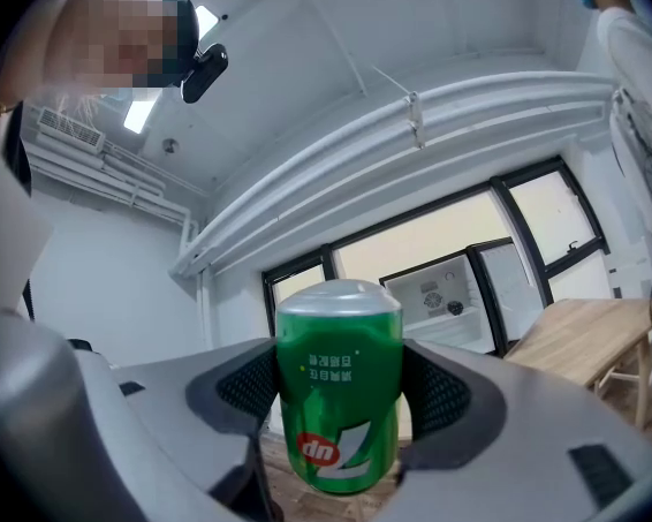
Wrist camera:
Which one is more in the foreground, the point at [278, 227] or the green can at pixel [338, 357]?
The green can at pixel [338, 357]
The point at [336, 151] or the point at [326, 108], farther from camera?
The point at [326, 108]
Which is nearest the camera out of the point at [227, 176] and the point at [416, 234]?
The point at [416, 234]
